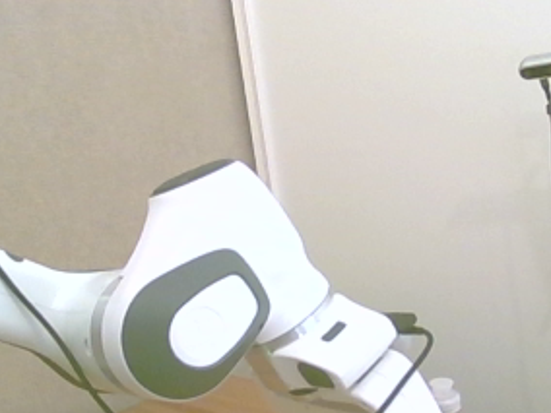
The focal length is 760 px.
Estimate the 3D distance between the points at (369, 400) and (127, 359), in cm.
16.9
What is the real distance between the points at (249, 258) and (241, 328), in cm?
5.1
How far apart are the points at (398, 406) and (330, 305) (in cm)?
9.2
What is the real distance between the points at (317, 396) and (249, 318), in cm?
13.6
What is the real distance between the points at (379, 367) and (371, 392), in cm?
2.2
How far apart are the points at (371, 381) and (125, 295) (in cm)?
18.0
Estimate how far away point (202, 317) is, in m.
0.49
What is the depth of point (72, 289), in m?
0.57
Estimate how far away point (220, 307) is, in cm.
49.8
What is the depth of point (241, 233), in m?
0.53
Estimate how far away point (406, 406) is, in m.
0.55
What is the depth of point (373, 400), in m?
0.54
